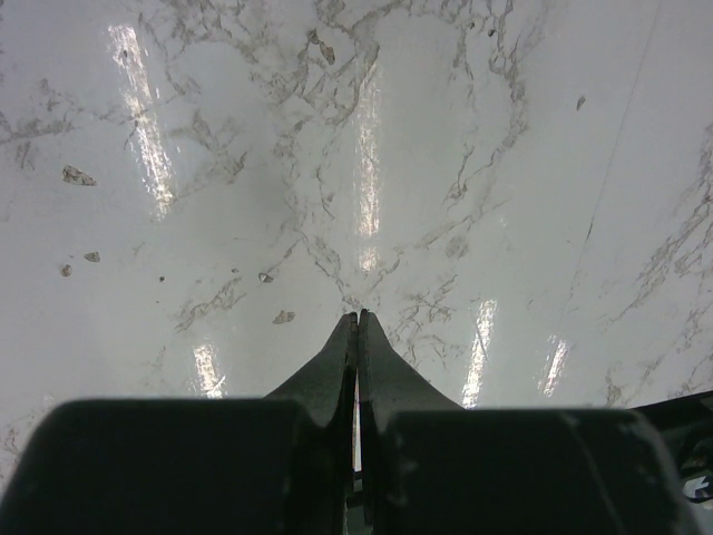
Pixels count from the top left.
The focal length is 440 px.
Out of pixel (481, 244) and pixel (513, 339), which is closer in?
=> Pixel (481, 244)
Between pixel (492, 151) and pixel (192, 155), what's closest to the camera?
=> Pixel (192, 155)
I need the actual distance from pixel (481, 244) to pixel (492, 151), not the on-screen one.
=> 49 mm
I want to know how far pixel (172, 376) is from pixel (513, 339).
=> 194 mm
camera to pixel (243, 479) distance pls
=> 30 mm
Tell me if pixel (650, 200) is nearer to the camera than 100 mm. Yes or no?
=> No
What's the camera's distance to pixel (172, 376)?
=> 217 mm
